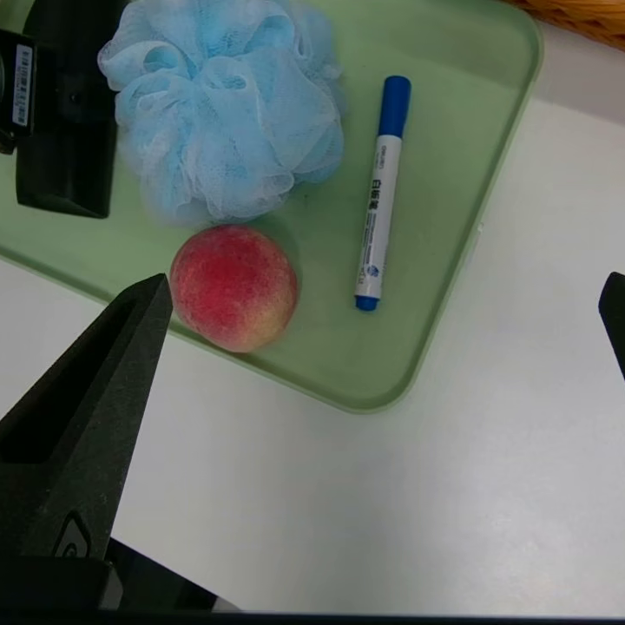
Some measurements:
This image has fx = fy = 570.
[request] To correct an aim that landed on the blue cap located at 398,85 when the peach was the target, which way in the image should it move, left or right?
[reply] left
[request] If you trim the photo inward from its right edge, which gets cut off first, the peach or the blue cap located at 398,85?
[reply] the blue cap
